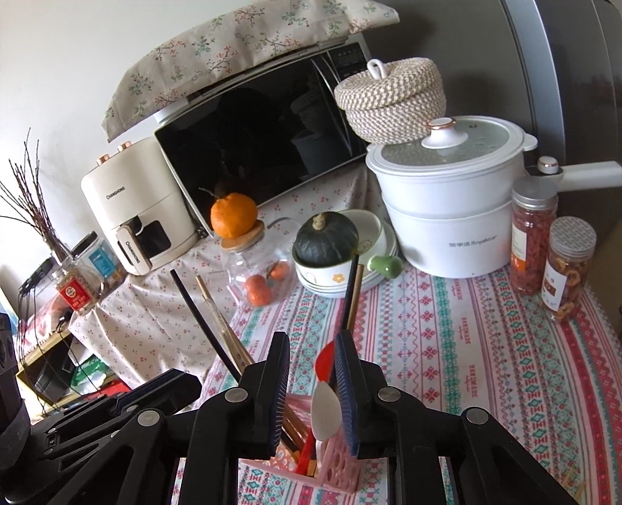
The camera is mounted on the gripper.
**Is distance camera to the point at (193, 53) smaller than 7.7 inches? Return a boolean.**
false

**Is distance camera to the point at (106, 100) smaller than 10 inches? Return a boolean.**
false

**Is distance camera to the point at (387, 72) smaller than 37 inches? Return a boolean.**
true

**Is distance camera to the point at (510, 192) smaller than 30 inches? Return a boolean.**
true

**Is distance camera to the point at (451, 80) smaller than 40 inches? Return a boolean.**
true

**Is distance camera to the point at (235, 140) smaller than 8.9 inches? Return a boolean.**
false

